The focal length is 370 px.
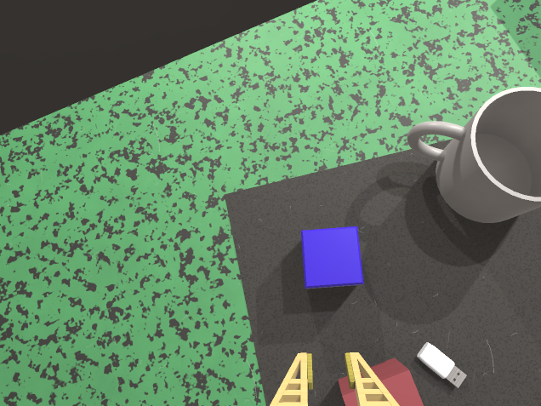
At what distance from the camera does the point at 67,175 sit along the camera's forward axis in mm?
365

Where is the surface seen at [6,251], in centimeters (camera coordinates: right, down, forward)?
(-23.6, 4.4, 35.4)

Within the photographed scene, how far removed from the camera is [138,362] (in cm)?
31.7

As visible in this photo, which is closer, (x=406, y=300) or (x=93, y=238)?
(x=406, y=300)

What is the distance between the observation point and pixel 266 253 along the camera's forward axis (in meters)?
0.324

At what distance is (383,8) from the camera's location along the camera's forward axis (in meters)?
0.369

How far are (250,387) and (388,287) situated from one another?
138mm

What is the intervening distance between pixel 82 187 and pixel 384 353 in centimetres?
30.6

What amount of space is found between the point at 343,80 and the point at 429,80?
0.082 metres

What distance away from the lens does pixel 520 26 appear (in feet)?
1.136

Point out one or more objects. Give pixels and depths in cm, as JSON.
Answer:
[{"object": "plug", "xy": [441, 364], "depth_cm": 27.9}, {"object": "cube", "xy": [332, 257], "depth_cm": 27.4}, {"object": "mug", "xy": [514, 151], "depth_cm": 31.4}]

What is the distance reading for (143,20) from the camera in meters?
0.513

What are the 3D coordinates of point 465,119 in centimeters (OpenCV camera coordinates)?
(18.1, -7.7, 33.1)

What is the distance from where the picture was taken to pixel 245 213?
33.5cm

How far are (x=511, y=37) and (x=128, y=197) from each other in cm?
39.6

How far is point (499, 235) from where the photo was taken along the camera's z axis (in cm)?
30.3

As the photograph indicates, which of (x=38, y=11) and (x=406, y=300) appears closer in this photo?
(x=406, y=300)

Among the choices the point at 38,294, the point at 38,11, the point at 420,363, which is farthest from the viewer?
the point at 38,11
